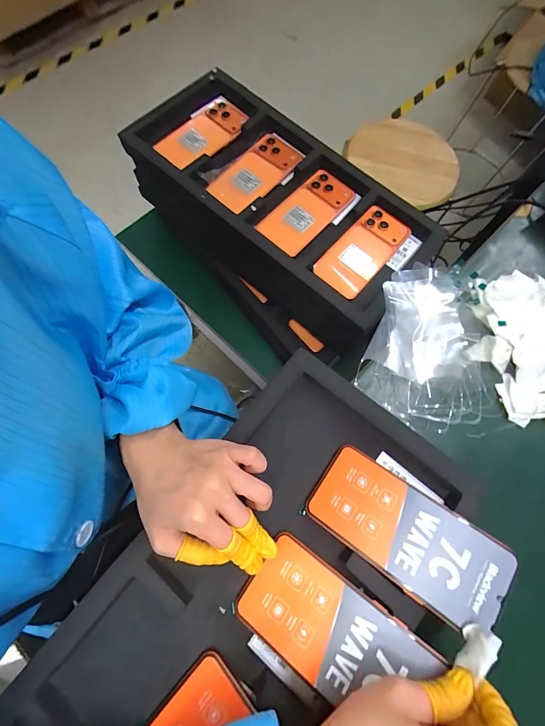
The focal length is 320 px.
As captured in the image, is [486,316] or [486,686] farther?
[486,316]

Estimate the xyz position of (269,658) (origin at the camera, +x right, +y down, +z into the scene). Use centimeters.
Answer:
(-0.2, 24.5, 26.5)

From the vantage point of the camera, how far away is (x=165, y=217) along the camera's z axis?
609mm

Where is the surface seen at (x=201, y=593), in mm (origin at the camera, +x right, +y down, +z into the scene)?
(-63, 203, 281)

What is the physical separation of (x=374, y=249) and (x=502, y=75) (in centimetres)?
87.6

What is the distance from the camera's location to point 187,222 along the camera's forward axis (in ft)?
1.824

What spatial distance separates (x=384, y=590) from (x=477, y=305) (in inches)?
12.33

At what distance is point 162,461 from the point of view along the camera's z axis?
0.872 ft

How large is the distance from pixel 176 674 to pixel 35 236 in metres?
0.346

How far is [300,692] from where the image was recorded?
258 millimetres

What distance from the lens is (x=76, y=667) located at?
265 mm

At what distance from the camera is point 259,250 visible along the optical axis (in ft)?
1.521

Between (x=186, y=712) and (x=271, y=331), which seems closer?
(x=186, y=712)

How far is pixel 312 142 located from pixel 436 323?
0.355m

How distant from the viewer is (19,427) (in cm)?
19.2

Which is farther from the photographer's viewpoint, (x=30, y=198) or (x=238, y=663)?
(x=238, y=663)

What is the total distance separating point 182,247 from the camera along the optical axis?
0.635 meters

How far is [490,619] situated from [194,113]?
2.353ft

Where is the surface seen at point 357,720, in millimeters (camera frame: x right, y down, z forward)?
(51, 216, 194)

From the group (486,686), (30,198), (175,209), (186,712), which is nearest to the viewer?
(30,198)

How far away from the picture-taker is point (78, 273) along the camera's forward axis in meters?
0.222

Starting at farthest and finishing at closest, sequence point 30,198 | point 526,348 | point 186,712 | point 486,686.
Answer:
1. point 526,348
2. point 186,712
3. point 486,686
4. point 30,198

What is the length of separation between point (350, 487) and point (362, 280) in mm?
296
